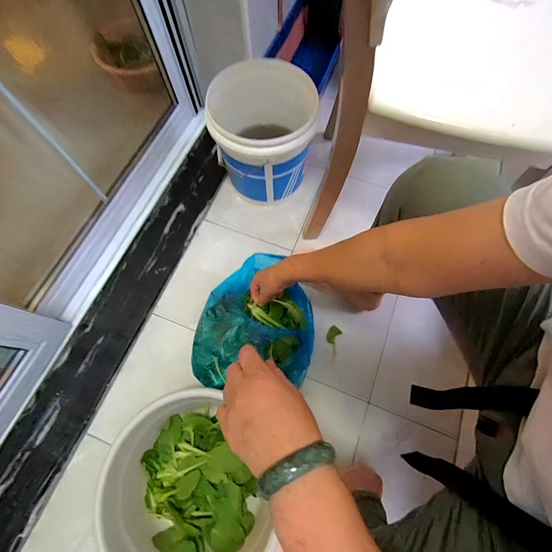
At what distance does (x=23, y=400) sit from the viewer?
659 millimetres

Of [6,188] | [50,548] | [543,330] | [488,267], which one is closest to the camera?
[488,267]

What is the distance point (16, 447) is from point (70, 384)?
15.7 centimetres

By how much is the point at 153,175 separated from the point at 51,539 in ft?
2.755

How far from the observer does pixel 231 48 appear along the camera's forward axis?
0.759 metres

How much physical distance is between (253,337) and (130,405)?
13.19 inches

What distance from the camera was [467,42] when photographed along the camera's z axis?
65.7 centimetres

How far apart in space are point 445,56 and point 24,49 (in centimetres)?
144.2

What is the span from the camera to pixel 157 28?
2.267 ft

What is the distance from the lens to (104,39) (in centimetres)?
86.6

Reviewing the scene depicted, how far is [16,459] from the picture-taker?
62.9 cm

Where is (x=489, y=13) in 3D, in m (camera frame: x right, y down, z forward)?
(0.410, -0.503, 0.568)

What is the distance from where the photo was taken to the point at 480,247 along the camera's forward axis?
245 mm

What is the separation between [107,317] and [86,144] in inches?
22.59

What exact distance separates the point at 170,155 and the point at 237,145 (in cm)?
32.4

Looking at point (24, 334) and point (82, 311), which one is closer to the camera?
point (24, 334)

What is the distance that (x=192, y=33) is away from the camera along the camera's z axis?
74.2 centimetres

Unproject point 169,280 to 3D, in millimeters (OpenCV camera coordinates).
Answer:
(-275, 12, 761)

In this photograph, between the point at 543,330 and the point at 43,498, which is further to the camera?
the point at 43,498

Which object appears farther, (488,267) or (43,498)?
(43,498)

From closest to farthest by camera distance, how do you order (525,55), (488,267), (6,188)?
(488,267)
(525,55)
(6,188)

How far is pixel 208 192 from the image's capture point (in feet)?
2.855

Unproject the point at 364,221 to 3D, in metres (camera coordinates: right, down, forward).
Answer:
(0.248, -0.152, 0.827)
